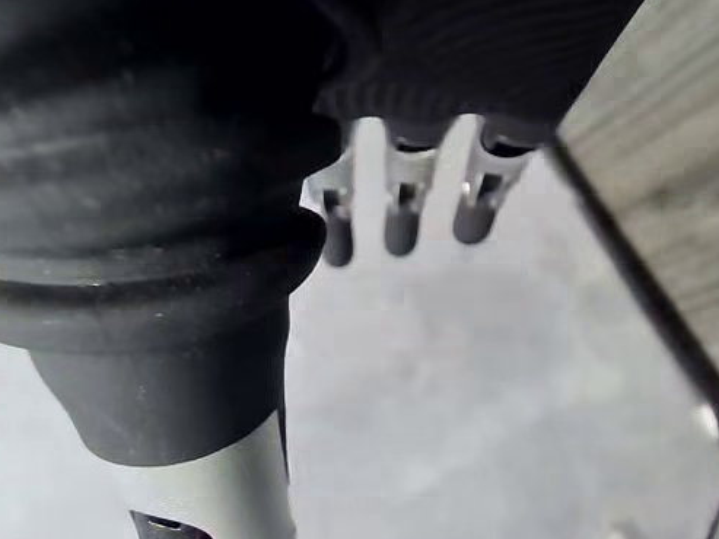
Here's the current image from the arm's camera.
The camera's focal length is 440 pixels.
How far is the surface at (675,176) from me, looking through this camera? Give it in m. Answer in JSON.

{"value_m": 0.488}

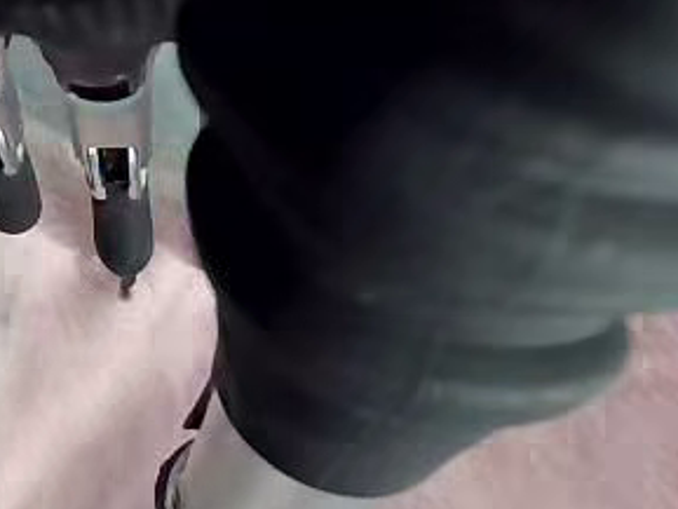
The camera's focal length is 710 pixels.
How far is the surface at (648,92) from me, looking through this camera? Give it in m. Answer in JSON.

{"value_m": 0.055}

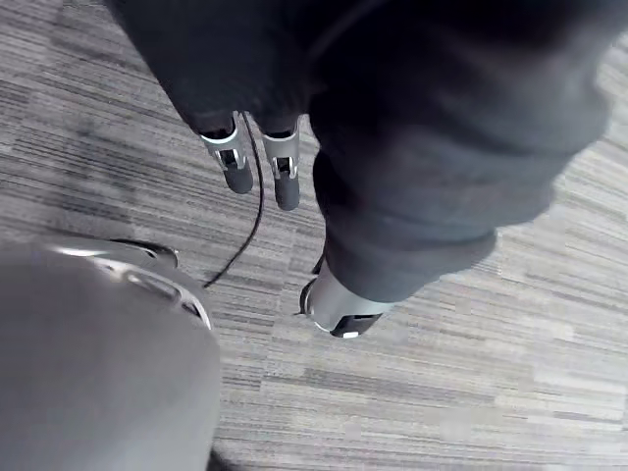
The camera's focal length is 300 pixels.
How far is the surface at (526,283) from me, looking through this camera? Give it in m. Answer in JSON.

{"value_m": 0.679}

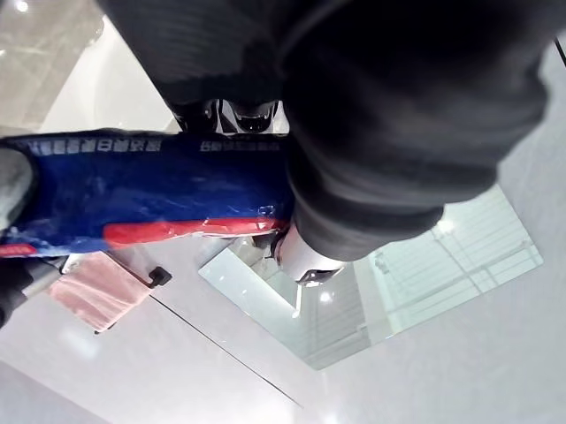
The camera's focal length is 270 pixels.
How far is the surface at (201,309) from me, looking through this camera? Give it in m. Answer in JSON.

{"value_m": 0.904}

